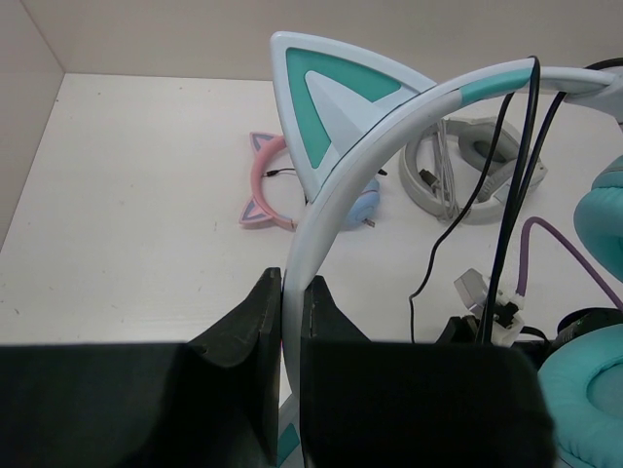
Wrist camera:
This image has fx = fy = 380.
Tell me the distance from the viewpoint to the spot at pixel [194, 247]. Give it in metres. 0.573 m
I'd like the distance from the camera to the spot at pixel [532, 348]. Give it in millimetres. 379 mm
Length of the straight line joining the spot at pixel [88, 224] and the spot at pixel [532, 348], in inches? 23.9 in
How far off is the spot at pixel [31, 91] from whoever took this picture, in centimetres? 61.4 cm
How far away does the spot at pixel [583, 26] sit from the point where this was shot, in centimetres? 65.5 cm
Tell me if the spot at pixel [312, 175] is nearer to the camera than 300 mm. yes
